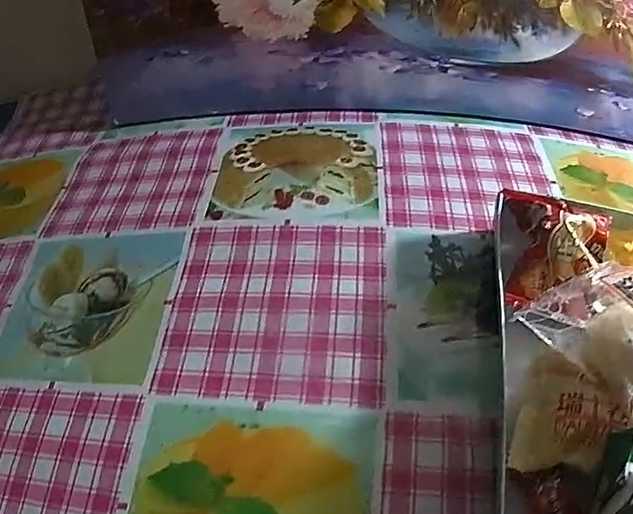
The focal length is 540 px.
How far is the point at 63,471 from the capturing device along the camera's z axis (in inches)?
9.12

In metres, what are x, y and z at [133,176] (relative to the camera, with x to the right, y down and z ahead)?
(-0.138, -0.068, 0.399)

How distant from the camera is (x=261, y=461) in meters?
0.23

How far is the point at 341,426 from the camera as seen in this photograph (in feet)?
0.80

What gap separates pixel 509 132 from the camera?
408 millimetres

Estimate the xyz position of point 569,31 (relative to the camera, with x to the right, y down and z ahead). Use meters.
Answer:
(0.205, -0.191, 0.369)

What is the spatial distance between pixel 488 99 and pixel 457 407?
0.889ft

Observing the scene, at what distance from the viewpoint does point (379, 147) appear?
0.40 metres

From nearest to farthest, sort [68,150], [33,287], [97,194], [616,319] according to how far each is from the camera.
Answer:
[616,319] < [33,287] < [97,194] < [68,150]

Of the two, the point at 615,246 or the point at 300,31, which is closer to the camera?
the point at 615,246

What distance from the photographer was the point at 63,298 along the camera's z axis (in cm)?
31.6

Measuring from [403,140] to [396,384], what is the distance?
21.0cm

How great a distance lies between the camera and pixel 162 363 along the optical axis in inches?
10.82

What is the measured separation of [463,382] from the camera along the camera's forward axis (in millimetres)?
257

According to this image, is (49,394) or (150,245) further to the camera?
(150,245)

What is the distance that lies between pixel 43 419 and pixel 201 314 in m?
0.11

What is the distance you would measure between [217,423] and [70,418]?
83 mm

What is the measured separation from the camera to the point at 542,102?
15.92 inches

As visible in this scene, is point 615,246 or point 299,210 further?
point 299,210

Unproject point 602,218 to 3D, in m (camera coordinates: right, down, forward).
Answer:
(0.168, -0.033, 0.284)

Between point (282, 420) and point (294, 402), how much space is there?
0.039 ft

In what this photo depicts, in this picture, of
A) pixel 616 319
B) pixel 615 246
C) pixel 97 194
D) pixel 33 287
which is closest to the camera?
pixel 616 319

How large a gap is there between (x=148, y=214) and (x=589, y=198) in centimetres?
31.4
